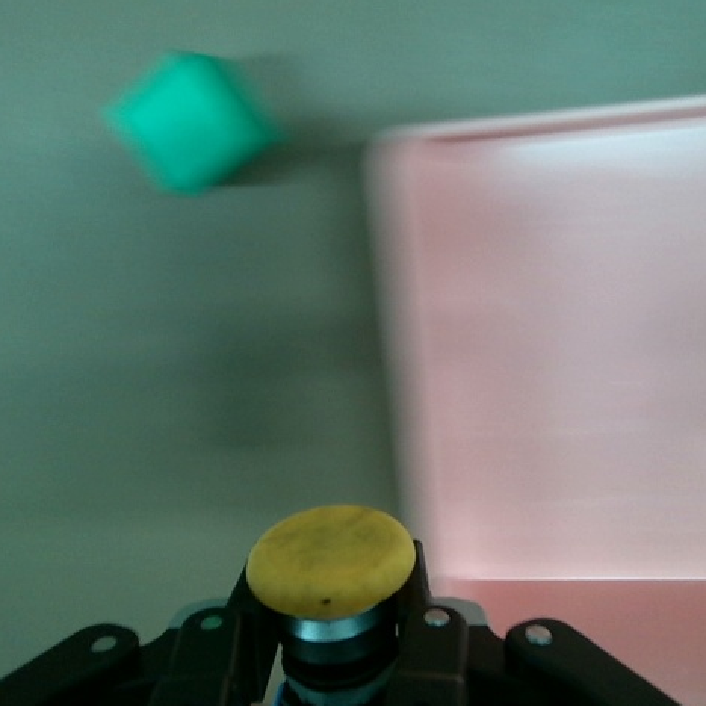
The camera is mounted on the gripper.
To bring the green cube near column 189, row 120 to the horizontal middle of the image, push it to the right.
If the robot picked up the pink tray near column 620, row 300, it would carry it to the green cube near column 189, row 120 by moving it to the left in the frame.
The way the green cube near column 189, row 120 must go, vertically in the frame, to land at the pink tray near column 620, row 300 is down.
